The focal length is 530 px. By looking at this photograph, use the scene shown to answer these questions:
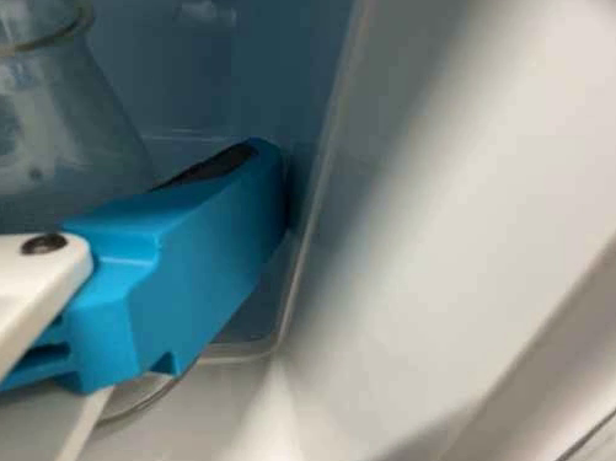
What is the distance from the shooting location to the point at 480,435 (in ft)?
0.303

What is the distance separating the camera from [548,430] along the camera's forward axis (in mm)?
89

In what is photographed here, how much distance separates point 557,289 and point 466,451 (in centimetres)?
4.2

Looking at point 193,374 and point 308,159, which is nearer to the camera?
point 308,159

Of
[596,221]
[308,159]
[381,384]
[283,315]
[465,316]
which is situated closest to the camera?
[596,221]

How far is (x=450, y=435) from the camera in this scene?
0.093 m

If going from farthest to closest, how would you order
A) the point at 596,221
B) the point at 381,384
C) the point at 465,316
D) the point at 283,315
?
the point at 283,315, the point at 381,384, the point at 465,316, the point at 596,221

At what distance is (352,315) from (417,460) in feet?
0.111

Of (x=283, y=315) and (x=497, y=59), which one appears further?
(x=283, y=315)

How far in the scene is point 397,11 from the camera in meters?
0.104

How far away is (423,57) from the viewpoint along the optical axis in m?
0.096

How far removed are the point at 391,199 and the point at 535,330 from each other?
4.1cm

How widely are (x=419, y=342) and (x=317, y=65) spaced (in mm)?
77

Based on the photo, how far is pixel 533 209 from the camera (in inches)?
2.86

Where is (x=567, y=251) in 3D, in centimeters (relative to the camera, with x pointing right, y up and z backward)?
(3.2, -0.3, -6.8)

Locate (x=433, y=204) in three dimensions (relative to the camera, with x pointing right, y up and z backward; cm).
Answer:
(2.2, 0.4, -9.3)

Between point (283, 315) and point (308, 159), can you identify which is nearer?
point (308, 159)

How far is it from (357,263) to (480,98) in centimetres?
5.0

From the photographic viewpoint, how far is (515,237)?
7.6 centimetres

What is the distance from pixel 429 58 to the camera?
94mm

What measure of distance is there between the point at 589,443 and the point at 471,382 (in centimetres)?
1.9

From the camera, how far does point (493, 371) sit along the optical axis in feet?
0.265

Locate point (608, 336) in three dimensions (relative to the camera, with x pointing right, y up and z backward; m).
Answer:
(0.041, -0.014, -0.074)
